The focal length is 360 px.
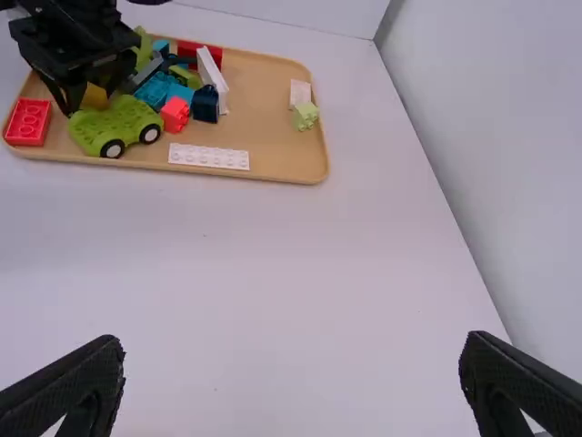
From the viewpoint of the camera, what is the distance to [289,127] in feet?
1.70

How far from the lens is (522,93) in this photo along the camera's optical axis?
17.41 inches

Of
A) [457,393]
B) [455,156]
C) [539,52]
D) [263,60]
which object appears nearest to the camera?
[457,393]

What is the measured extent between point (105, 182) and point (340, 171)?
295mm

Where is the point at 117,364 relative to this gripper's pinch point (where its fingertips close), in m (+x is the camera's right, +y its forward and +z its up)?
(-0.046, -0.002, -0.002)

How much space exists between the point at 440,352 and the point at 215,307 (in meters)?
0.24

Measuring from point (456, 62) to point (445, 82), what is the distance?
0.03m

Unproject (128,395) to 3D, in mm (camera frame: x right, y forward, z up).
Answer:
(-133, 287, -140)

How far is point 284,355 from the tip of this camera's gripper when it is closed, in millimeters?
259

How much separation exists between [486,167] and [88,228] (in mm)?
500

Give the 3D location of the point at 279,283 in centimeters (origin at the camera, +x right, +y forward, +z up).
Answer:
(-1.3, 37.8, -6.4)

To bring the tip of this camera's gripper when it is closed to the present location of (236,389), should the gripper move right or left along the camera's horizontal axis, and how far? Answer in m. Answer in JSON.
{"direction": "left", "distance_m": 0.049}

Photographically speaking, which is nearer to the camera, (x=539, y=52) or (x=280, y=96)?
(x=539, y=52)

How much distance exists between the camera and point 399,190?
0.51m

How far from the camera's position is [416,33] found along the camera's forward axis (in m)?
0.65

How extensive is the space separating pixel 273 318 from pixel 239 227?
11.0cm

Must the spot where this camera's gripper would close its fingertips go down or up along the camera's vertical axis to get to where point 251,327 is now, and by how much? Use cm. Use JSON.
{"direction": "down", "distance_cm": 6.6}

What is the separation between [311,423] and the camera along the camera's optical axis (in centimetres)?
31.0

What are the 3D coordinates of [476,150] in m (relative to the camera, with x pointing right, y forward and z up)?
(0.265, 0.509, 0.103)

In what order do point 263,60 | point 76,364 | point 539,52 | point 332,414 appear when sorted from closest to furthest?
1. point 76,364
2. point 332,414
3. point 539,52
4. point 263,60

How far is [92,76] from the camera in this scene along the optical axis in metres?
0.37

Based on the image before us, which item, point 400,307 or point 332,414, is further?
point 400,307

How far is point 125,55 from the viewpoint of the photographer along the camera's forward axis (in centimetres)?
38.8

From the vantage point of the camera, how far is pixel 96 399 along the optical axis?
0.08m

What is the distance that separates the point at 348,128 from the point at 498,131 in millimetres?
208

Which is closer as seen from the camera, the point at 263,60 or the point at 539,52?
the point at 539,52

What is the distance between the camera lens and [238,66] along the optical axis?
1.864ft
